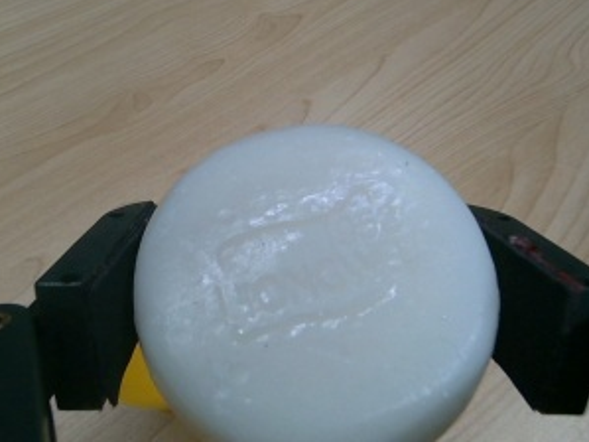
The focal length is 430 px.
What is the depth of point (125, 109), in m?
0.247
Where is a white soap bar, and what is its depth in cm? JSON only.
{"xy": [316, 289], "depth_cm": 6.7}
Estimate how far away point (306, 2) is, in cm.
29.8
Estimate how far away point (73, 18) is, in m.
0.284
